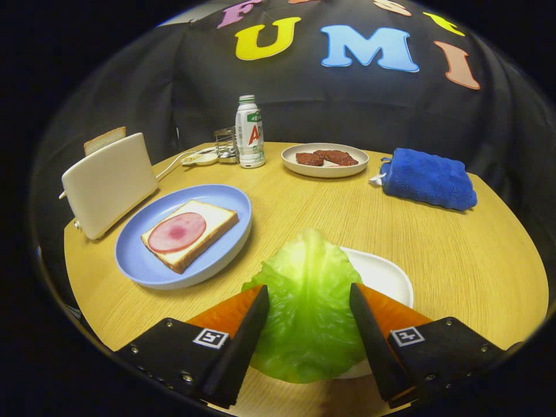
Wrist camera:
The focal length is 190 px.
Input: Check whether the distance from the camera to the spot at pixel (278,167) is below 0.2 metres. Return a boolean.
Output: False
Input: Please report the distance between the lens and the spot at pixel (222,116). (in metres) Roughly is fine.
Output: Around 0.74 metres
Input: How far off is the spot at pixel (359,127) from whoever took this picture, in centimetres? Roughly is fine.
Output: Around 54 centimetres
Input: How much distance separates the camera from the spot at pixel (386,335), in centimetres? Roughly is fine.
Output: Around 6 centimetres
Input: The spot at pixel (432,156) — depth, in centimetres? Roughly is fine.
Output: Around 25 centimetres
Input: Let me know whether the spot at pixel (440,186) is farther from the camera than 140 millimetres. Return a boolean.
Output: True
